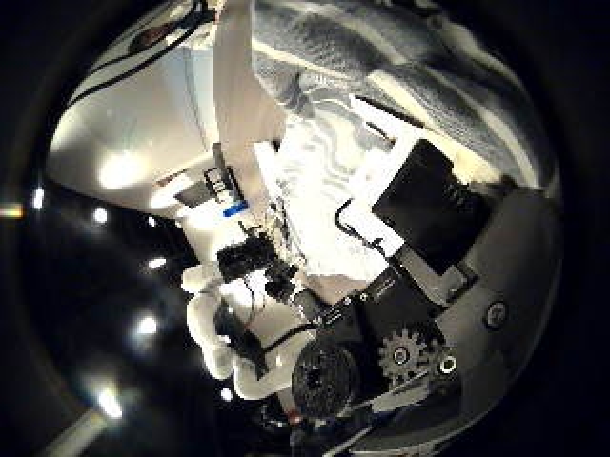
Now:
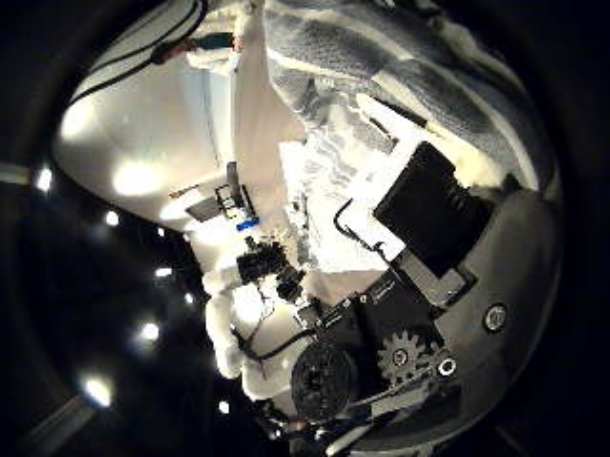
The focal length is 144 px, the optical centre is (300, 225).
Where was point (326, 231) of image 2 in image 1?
[321, 229]
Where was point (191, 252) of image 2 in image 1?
[185, 238]
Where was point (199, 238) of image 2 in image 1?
[191, 224]
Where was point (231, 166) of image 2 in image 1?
[216, 148]
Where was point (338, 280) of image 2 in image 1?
[333, 278]
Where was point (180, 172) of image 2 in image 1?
[166, 158]
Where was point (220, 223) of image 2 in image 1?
[211, 207]
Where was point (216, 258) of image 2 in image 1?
[210, 242]
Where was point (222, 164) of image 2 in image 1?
[208, 146]
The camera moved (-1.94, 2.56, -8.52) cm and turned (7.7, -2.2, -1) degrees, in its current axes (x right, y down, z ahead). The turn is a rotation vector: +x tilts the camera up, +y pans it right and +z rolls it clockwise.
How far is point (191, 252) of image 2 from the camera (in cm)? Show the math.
In image 1: (185, 238)
Lens distortion: too large to triangulate
Estimated depth: about 417.6 cm
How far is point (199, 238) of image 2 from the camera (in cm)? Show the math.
In image 1: (191, 224)
Lens distortion: too large to triangulate
Estimated depth: about 433.7 cm
